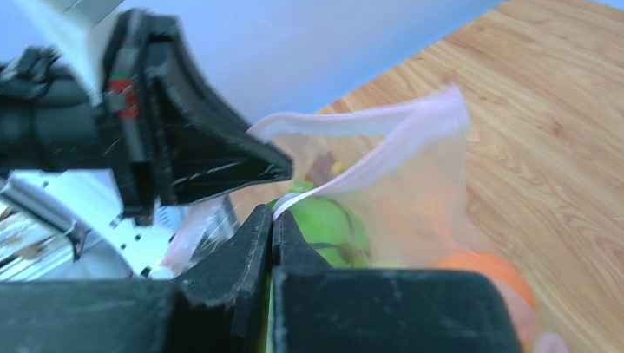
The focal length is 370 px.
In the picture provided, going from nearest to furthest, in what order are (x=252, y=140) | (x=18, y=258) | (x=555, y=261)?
(x=252, y=140) < (x=555, y=261) < (x=18, y=258)

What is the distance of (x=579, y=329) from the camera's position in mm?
387

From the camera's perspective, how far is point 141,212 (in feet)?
0.65

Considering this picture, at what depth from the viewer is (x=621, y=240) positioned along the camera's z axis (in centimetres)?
42.2

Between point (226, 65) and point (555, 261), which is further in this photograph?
point (226, 65)

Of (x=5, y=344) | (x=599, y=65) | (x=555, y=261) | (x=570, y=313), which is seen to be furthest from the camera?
(x=599, y=65)

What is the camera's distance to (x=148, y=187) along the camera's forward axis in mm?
203

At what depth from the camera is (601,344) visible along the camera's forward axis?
0.37 m

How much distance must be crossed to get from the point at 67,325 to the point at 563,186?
555mm

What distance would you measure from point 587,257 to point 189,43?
59.8cm

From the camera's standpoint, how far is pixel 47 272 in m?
0.68

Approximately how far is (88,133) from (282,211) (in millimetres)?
106

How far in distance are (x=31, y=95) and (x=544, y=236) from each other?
50.4cm

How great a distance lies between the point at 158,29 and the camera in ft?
0.57

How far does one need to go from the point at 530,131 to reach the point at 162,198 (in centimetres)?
51.6

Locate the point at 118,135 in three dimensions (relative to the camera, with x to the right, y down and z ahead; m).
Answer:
(-0.088, -0.018, 0.162)

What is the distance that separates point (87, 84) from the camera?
14.5 centimetres

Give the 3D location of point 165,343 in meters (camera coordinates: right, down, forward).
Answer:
(-0.014, 0.016, 0.036)

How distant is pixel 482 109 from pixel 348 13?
281 mm

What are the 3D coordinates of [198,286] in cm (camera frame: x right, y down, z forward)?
(-2.2, 2.1, 7.1)

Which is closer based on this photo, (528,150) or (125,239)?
(125,239)

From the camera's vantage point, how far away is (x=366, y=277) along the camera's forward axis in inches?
1.36

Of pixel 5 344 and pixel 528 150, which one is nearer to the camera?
pixel 5 344
